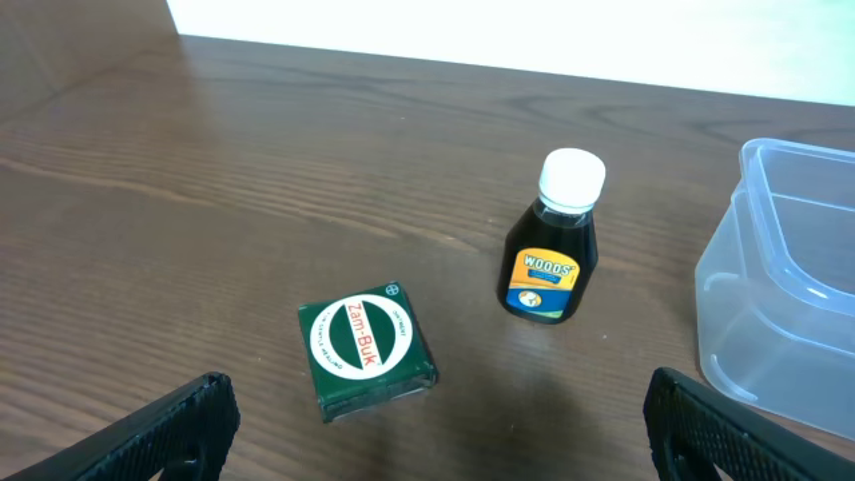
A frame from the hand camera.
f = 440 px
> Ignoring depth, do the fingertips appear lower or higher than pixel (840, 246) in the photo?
lower
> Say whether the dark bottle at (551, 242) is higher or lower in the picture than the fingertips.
higher
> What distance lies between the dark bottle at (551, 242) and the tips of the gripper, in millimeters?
159 mm
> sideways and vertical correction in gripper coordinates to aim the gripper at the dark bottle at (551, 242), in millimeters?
66 mm to the right / 32 mm down
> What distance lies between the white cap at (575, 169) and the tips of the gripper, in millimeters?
156 mm
